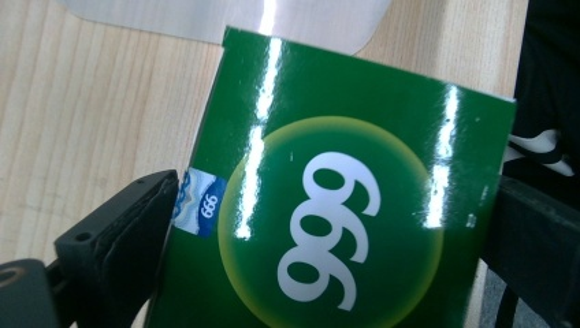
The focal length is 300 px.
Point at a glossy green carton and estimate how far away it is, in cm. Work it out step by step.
Position in the image: (333, 208)
Endpoints: (185, 175), (479, 249)
Size in the image = sqrt((479 - 185)^2 + (249 - 175)^2) = 303 px
True size: about 7.3 cm
Depth = focal length * true size / size in the image = 300 * 7.3 / 303 = 7.2 cm
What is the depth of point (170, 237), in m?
0.07
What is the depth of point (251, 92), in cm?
7.4
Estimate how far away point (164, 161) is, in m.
0.15
